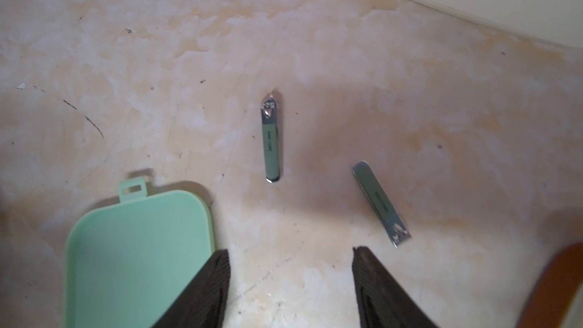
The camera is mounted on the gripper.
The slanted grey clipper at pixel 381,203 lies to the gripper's right.
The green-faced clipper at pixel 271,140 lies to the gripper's left.
